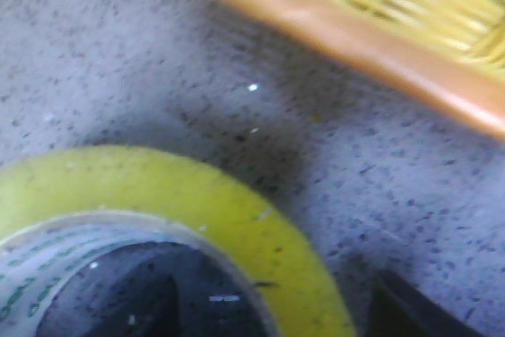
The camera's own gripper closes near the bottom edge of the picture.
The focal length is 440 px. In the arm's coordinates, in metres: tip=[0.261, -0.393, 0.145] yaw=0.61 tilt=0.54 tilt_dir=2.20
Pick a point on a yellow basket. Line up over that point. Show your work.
Yellow basket: at (481, 59)
Spot straight below the gripper: (270, 325)
Offset right in the picture ≈ 0.038 m
Offset up in the picture ≈ 0.055 m
Picture right, in the arm's axes = (cos(yaw), sin(yaw)) = (cos(0.61), sin(0.61)) = (0.820, 0.573)
Picture up, in the arm's axes = (-sin(yaw), cos(yaw)) = (-0.573, 0.820)
Move = offset right × picture right + offset up × picture up = 0.038 × (0.820, 0.573) + 0.055 × (-0.573, 0.820) = (0.000, 0.067) m
Target = tip + move = (0.261, -0.393) + (0.000, 0.067) = (0.261, -0.326) m
Length of the move = √(0.000² + 0.067²) = 0.067 m
Lined up already (within 0.02 m)? 0.067 ≥ 0.02, so no
